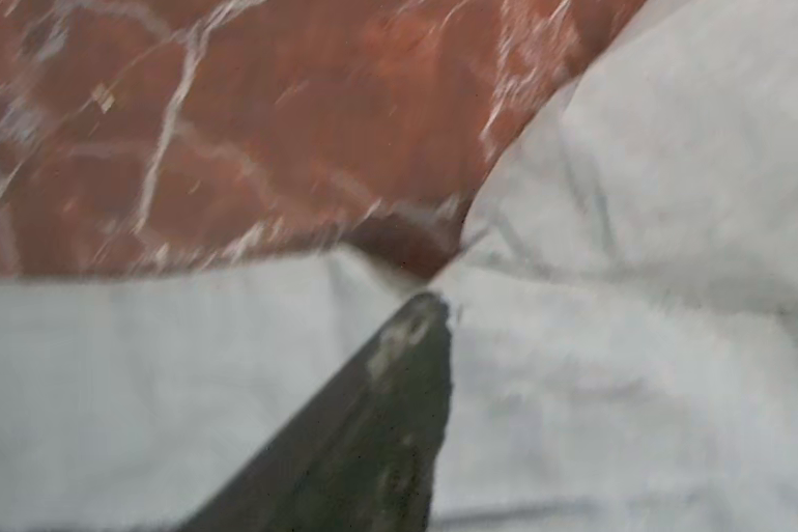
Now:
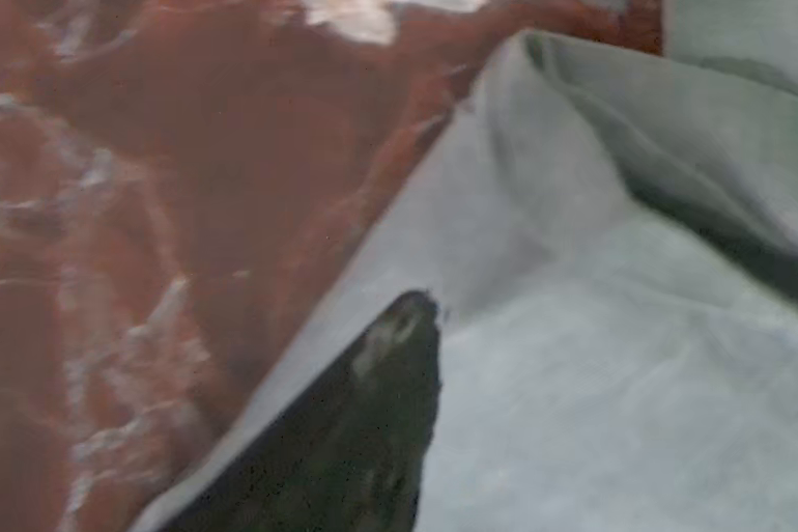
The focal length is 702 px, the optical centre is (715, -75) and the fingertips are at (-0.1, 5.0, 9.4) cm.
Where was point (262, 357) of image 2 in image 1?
[607, 37]
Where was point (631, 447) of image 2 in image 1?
out of view
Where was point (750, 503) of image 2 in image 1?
out of view
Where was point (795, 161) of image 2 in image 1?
out of view
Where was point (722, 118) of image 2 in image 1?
out of view
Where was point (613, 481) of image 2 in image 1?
out of view
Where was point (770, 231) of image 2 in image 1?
out of view
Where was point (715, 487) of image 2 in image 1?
out of view
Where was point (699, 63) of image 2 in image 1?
out of view
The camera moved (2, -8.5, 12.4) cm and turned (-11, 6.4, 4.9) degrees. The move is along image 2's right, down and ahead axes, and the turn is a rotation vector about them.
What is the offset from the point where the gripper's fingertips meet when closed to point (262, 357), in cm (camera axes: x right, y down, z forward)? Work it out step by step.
Same point in image 1: (607, 37)
Lens distortion: small
Corrected for the turn = (607, 37) rotated by (11, -6.4, -4.9) degrees = (531, -85)
Disparity in y = -85 - 357 = -442 px
Pixels from centre = -85 - (-75) = -10 px
Depth = (focal length * move down - pixels from centre * move ahead) / disparity = (702 * (-8.5) - (-10) * 12.4) / (-442) = (-5967 - (-124)) / (-442) = -5843 / (-442) = 13.2 cm
Right of the camera ≈ -8.5 cm
Down from the camera ≈ 7.6 cm
Offset = (right, down, depth) - fingertips = (-8.5, 7.6, 13.2) - (-0.1, 5.0, 9.4) = (-8.4, 2.6, 3.8) cm
Would closing now pinch that exact spot? no
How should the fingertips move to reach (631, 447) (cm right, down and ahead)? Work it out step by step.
Same point in image 1: out of view, so can't triangulate
Estimated depth ≈ 11.7 cm
Right of the camera ≈ -1.4 cm
Down from the camera ≈ 8.1 cm
Offset = (right, down, depth) - fingertips = (-1.4, 8.1, 11.7) - (-0.1, 5.0, 9.4) = (-1.3, 3.1, 2.3) cm
Would closing now pinch that exact spot? no
